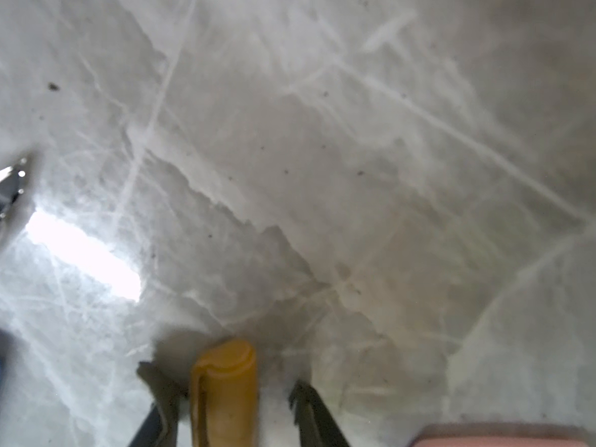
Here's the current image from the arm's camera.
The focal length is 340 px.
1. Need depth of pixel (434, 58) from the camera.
7.4 cm
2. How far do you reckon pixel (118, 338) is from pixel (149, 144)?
4.9 cm
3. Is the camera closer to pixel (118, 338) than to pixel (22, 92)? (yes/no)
no
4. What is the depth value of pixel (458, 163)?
8.3 cm
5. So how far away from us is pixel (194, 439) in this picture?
9.0 cm
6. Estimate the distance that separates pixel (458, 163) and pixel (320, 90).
3.5 cm
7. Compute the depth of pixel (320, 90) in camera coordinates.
7.2 cm
